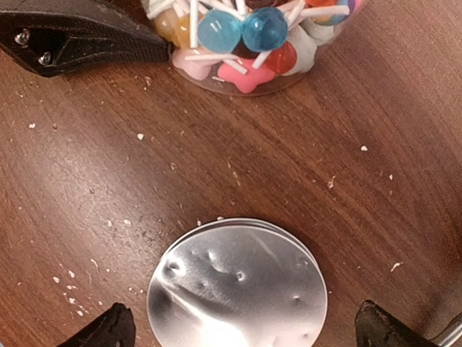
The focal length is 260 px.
Operator: Figure out the distance from the fingertips to the metal lid. Reply in plain English.
Robot: 1.6 centimetres, roughly.
